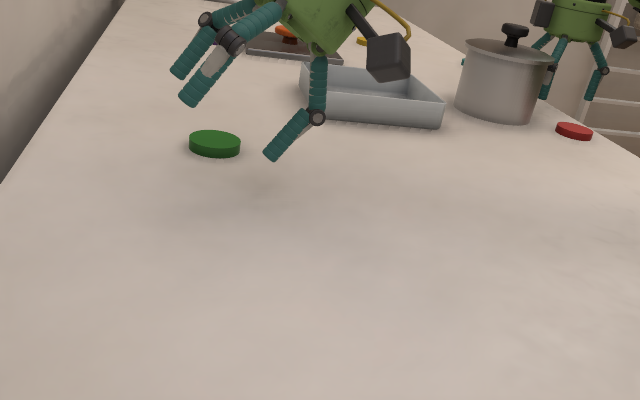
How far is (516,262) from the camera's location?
0.454m

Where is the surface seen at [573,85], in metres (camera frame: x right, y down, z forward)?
(1.208, -0.546, 2.839)

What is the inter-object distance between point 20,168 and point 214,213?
0.521 feet

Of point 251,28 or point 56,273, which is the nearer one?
point 56,273

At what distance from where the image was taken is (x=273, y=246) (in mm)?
418

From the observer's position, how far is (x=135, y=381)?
28.4 centimetres

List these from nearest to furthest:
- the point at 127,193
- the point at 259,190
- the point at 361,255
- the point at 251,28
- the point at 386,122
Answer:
the point at 251,28 → the point at 361,255 → the point at 127,193 → the point at 259,190 → the point at 386,122

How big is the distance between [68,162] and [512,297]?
36.0 cm

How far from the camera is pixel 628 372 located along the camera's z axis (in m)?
0.352

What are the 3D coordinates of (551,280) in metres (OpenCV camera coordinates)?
(0.170, 0.059, 0.437)

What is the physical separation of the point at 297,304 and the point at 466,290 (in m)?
0.122

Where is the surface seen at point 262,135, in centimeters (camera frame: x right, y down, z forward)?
(-6.0, -6.7, 61.8)

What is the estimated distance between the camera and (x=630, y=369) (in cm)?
35.5

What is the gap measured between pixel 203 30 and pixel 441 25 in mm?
2294

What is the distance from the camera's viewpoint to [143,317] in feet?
1.073

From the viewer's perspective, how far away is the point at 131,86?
698mm

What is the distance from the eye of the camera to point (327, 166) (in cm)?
56.9

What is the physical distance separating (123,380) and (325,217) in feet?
0.735

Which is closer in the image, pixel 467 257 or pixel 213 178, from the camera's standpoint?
pixel 467 257

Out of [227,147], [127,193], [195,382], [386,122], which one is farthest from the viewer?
[386,122]

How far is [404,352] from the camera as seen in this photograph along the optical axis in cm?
33.6

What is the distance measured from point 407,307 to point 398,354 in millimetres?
48

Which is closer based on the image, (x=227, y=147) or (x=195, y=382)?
(x=195, y=382)
